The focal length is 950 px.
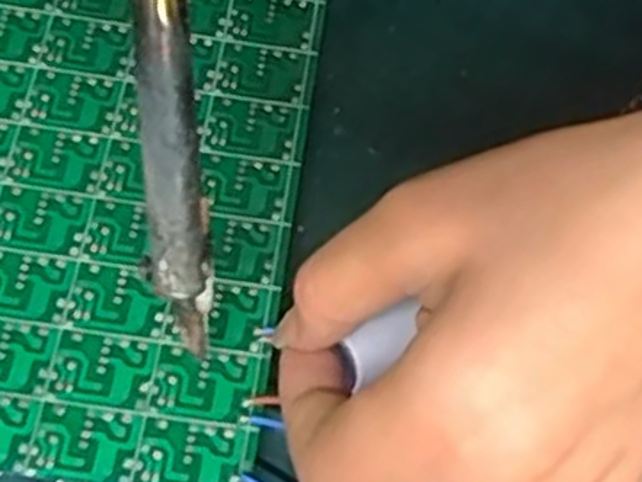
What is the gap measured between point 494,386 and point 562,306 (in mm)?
21

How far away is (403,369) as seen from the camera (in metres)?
0.20

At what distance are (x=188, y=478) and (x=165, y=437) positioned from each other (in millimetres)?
12

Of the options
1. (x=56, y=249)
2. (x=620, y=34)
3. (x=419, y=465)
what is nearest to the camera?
(x=419, y=465)

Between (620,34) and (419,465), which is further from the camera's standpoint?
(620,34)

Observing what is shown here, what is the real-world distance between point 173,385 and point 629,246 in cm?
12.7

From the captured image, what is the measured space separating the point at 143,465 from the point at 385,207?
0.09 meters

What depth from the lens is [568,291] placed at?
0.19 meters

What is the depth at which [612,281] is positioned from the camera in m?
0.19

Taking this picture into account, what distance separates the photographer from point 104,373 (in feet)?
0.85

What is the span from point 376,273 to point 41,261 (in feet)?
0.33

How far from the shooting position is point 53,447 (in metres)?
0.25

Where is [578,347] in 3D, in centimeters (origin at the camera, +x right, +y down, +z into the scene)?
(5.2, 2.1, 19.4)

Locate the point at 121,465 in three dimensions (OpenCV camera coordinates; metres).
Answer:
(-0.051, 0.056, 0.253)

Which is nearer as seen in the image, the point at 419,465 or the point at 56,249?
the point at 419,465

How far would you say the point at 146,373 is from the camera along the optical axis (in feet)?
0.85

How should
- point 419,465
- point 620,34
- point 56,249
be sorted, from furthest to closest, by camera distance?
point 620,34 > point 56,249 > point 419,465

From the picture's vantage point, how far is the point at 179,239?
0.737 feet

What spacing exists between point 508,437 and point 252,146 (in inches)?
4.93

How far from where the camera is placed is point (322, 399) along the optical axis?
0.23m

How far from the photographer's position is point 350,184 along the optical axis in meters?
0.29

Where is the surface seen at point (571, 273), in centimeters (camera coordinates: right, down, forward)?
(5.1, 0.6, 19.4)

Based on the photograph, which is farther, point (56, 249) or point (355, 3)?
point (355, 3)
